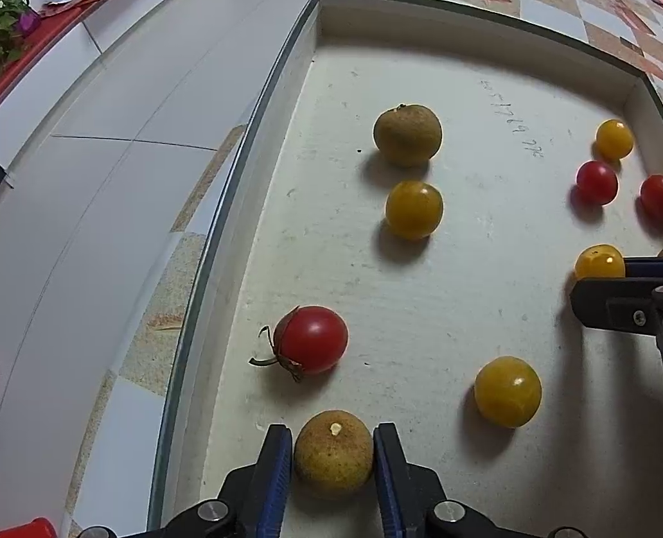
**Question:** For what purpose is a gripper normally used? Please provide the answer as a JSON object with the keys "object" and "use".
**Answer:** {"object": "gripper", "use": "grasping and holding items"}

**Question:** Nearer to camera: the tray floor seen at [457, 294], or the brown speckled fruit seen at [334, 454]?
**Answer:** the brown speckled fruit

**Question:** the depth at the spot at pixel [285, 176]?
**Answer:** 17 cm

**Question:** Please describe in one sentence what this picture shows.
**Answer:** The picture shows small red, yellow and brown round fruits in a shallow white tray, with one brown fruit positioned between the two dark fingers of a gripper.

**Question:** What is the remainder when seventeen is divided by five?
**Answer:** The remainder is two.

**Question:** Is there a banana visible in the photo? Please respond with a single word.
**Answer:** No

